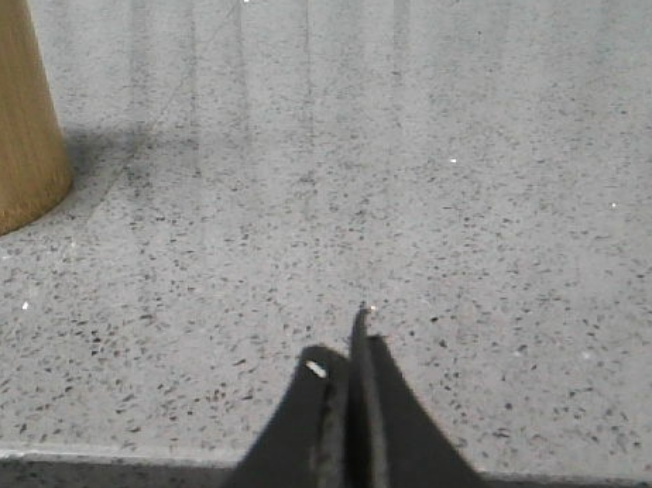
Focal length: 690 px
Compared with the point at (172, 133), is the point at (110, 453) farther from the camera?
no

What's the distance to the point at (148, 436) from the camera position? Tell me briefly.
About 18.9 cm.

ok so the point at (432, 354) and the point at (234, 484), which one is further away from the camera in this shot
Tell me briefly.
The point at (432, 354) is the farther one.

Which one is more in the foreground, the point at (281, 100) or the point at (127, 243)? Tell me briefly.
The point at (127, 243), it seems.

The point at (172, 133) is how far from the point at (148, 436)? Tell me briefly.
19.0 cm

